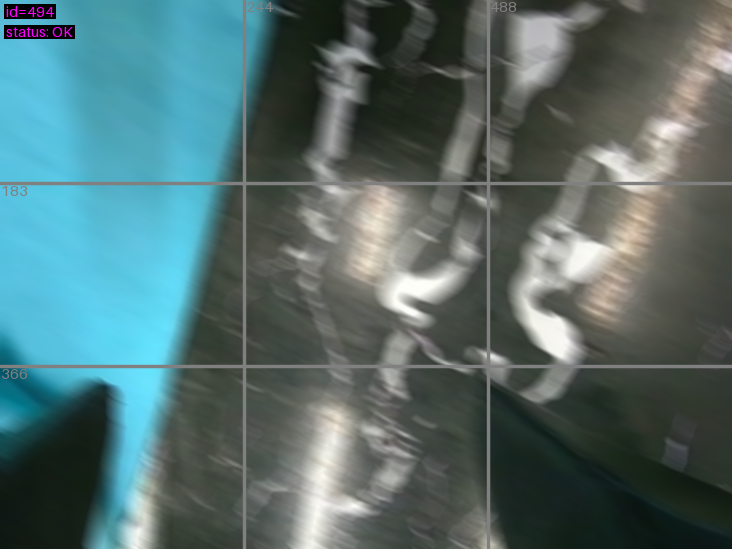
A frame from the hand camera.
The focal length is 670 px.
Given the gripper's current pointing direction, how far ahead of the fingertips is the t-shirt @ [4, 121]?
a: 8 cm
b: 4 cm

a

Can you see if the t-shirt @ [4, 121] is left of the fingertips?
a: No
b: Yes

b

